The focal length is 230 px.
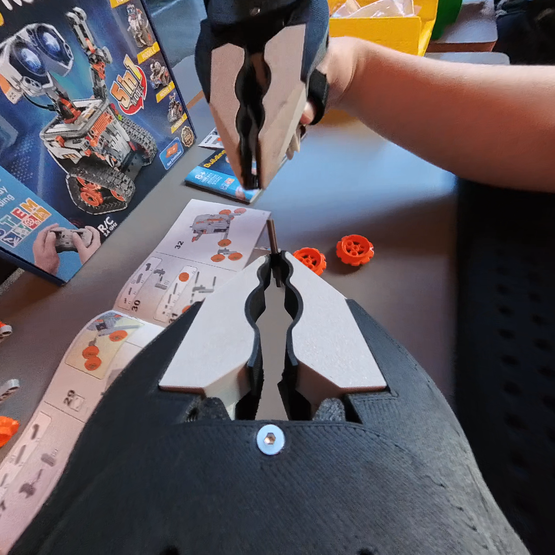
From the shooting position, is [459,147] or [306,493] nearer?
[306,493]

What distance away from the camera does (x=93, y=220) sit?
29.6 cm

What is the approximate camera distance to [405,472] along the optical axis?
0.045 metres

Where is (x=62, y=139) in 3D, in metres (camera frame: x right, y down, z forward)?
(-0.226, -0.145, 0.245)

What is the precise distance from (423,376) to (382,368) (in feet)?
0.036

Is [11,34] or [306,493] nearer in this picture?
[306,493]

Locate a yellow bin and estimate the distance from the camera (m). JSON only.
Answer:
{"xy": [375, 28], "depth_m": 0.355}

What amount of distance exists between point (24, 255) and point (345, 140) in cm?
44.6

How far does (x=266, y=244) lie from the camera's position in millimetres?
287

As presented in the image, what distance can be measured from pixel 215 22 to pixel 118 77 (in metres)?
0.200

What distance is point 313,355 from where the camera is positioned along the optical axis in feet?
0.239

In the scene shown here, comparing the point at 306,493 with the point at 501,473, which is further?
the point at 501,473

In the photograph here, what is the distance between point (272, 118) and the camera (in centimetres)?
13.7

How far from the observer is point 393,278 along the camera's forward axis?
24.4 centimetres

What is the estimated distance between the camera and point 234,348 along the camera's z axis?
0.075 metres

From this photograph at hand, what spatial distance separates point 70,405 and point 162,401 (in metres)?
0.228

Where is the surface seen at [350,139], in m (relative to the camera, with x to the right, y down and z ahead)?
(0.118, -0.223, 0.377)

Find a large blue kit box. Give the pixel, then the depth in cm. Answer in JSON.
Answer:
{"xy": [75, 120], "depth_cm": 25.0}

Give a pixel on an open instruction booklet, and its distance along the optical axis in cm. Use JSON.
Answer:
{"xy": [216, 231], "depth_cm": 30.6}

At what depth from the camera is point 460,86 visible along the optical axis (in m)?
0.204

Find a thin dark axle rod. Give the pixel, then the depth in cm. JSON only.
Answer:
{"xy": [272, 237], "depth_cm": 14.4}
